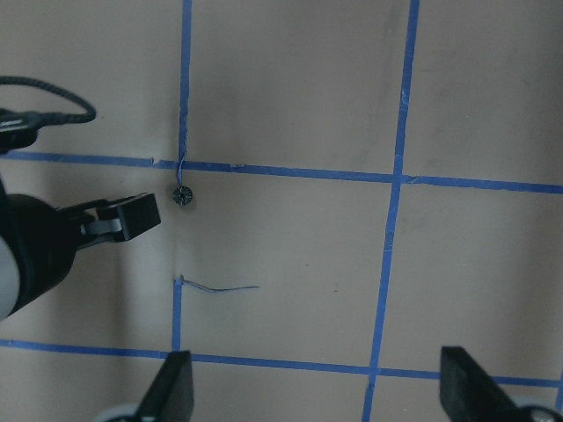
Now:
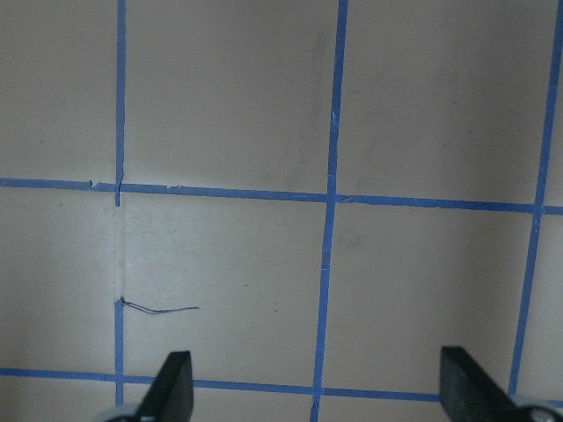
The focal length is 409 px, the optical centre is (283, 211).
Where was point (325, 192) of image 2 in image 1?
[390, 172]
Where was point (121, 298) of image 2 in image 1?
[181, 276]
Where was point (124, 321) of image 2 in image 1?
[182, 299]
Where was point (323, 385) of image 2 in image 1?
[379, 365]
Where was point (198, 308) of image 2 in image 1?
[257, 287]
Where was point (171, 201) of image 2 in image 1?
[234, 180]
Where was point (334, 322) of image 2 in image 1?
[394, 303]
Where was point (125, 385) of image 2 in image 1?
hidden
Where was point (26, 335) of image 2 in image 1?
[83, 312]
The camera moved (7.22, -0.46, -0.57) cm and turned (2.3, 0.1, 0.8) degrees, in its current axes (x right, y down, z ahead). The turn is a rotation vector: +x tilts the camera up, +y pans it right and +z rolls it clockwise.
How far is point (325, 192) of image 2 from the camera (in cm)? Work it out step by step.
Same point in image 1: (390, 172)
Lens distortion: small
Corrected for the turn = (390, 172) rotated by (-2.3, -0.1, -0.8) degrees = (388, 187)
Parallax in x = 388 - 325 = 63 px
Pixels from centre = 388 - 283 = 105 px
Depth = (focal length * move right - pixels from centre * move ahead) / parallax = (409 * 7.22 - 105 * (-0.57)) / 63 = (2952.98 - (-59.85)) / 63 = 3012.83 / 63 = 47.8 cm
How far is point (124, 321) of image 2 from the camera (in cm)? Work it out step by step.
Same point in image 1: (182, 299)
Lens distortion: small
Corrected for the turn = (182, 299) rotated by (-2.3, -0.1, -0.8) degrees = (182, 318)
Parallax in x = 182 - 124 = 58 px
Pixels from centre = 182 - 283 = -101 px
Depth = (focal length * move right - pixels from centre * move ahead) / parallax = (409 * 7.22 - (-101) * (-0.57)) / 58 = (2952.98 - 57.57) / 58 = 2895.41 / 58 = 49.9 cm
